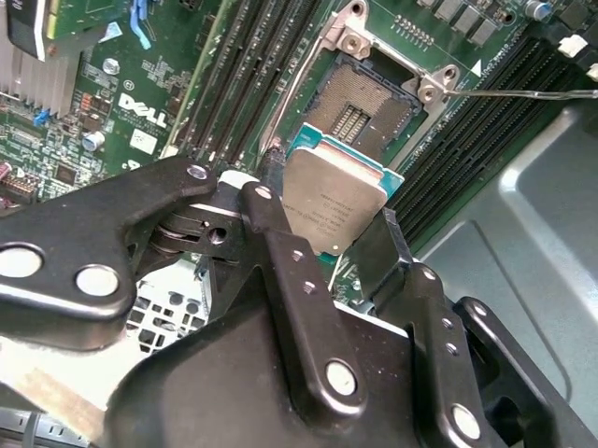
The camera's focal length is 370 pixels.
Question: Tell which is farther away: the point at x=266, y=394 or the point at x=531, y=39.
Answer: Out of the point at x=266, y=394 and the point at x=531, y=39, the one further from the camera is the point at x=531, y=39.

Question: how far away is the point at x=310, y=316 from the camera in this shot
Answer: The distance from the camera to the point at x=310, y=316 is 2.8 inches.

Question: What's the distance to the cpu near x=335, y=207 from the camera position?
Answer: The camera is separated from the cpu near x=335, y=207 by 5.9 inches.

Question: depth from camera for the thin metal lever rod near x=524, y=92
Answer: Relative to the camera, the thin metal lever rod near x=524, y=92 sits at a depth of 5.6 inches.

